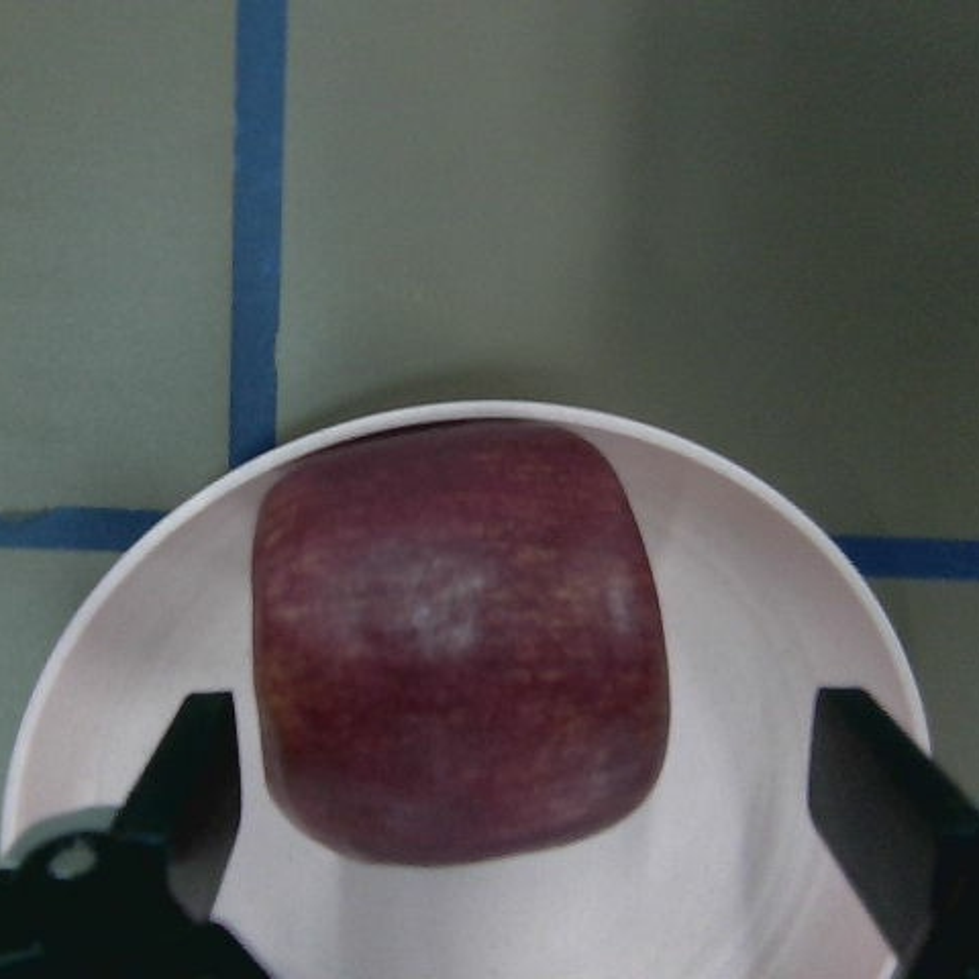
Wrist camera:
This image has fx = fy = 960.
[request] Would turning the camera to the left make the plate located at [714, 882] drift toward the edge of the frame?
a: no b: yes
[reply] b
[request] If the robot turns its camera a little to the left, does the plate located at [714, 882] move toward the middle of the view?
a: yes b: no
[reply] b
